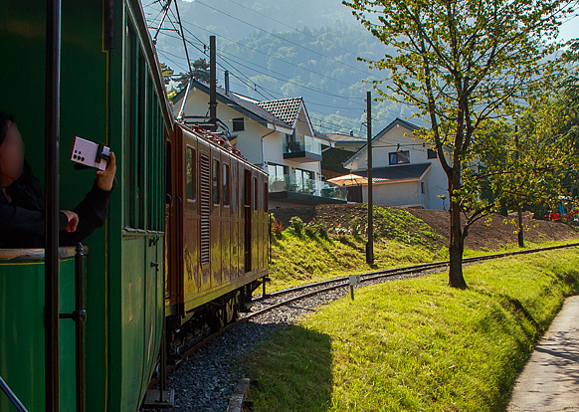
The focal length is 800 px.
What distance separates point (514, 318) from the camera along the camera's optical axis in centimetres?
2069

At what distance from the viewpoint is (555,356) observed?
748 inches

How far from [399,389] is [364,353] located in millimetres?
1298

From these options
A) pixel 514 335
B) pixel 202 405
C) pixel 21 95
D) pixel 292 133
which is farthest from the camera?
pixel 292 133

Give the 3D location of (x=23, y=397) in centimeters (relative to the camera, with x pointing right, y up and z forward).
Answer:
(-88, -64, 271)

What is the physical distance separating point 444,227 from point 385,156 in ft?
66.7

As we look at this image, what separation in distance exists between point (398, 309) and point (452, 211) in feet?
20.6

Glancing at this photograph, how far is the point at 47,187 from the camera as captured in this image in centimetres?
213

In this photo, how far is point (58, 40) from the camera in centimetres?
220

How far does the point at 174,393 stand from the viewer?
8482 mm

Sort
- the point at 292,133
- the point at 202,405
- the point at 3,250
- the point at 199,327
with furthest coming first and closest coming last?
the point at 292,133, the point at 199,327, the point at 202,405, the point at 3,250

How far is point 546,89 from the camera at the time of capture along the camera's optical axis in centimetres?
2223

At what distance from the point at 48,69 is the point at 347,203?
36795 millimetres

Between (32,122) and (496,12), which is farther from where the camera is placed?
(496,12)

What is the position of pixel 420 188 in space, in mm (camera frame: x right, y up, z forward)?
(8591, 1105, 52091)

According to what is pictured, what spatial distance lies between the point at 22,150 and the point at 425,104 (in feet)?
68.2

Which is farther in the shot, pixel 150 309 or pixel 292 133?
pixel 292 133

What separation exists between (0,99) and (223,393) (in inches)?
216

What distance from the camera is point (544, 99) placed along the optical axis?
22.2m

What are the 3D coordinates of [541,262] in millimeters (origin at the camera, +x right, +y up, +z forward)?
(10612, -2365, 33036)

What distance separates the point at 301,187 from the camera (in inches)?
1635

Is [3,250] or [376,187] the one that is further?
[376,187]

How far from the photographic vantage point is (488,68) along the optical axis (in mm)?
22455
